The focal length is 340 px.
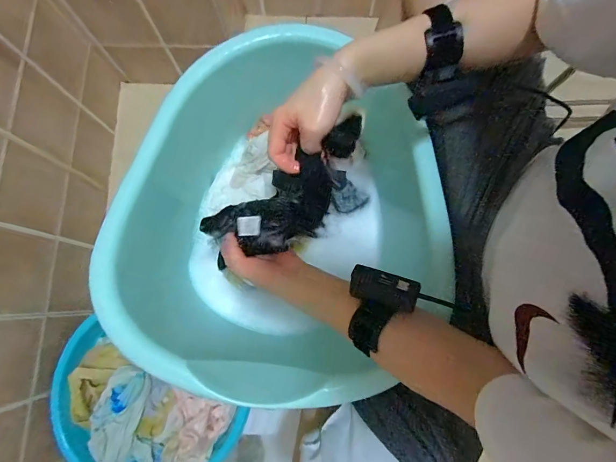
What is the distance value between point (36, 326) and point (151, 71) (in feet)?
2.084

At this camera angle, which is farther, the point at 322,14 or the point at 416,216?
the point at 322,14

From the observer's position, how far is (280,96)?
1.993 ft

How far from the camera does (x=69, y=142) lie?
0.697 m

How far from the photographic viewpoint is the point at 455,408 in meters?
0.320

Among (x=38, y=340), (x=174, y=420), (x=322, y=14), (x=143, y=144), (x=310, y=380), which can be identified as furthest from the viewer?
(x=322, y=14)

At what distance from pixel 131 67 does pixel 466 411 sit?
0.965 meters

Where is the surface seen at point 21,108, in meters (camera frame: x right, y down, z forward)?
(-0.506, -0.216, 0.595)

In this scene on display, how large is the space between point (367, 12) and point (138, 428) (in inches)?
44.83

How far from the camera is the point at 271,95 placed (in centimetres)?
60.2

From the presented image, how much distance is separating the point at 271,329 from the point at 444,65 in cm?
49.0

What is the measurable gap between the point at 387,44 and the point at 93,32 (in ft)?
2.295

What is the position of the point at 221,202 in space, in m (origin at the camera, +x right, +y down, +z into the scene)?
(-0.174, -0.058, 0.675)

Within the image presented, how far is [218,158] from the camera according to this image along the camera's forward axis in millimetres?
658

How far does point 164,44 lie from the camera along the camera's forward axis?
0.763 metres

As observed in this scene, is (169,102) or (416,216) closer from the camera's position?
(169,102)

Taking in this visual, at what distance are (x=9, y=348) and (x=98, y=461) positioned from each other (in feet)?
0.833

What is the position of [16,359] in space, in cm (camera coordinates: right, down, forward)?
(-51.3, 22.6, 59.2)

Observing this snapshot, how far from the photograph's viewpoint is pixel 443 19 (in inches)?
13.05

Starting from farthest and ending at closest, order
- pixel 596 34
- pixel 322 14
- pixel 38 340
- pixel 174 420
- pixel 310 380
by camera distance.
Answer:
pixel 322 14 → pixel 174 420 → pixel 38 340 → pixel 310 380 → pixel 596 34

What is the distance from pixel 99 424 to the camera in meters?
0.618

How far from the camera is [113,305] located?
41.2 centimetres

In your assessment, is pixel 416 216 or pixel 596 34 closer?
pixel 596 34
